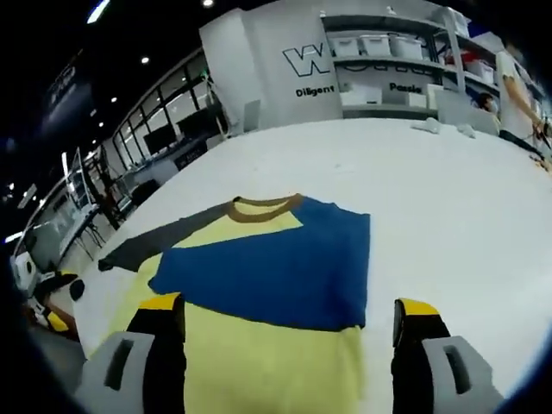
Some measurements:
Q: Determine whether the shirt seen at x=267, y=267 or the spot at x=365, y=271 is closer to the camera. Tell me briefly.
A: Should be the spot at x=365, y=271.
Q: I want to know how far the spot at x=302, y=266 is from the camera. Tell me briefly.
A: Depth: 7.6 inches.
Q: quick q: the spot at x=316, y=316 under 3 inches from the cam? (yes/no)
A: No.
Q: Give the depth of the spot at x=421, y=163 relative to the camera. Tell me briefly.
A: Around 12.3 inches.
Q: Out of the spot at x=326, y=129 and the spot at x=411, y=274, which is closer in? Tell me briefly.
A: Should be the spot at x=411, y=274.
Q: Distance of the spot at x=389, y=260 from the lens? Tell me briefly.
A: Looks like 6.8 inches.
